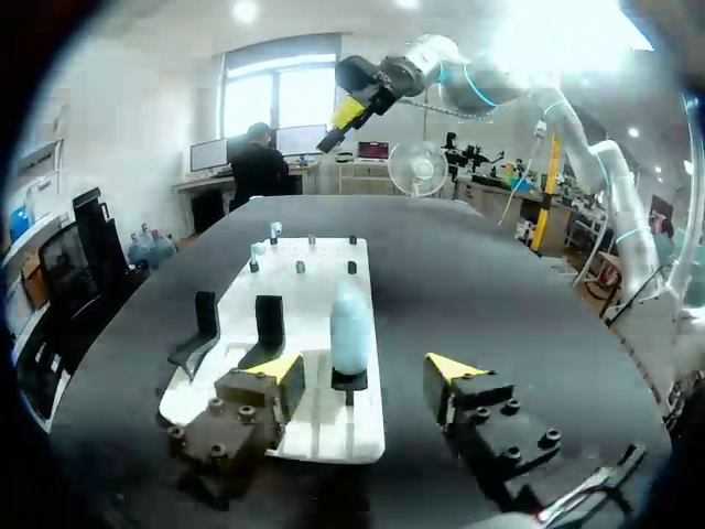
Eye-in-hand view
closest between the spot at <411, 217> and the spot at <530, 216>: the spot at <411, 217>
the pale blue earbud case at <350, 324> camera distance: 11.4 centimetres
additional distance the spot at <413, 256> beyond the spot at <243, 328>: 14.5 centimetres
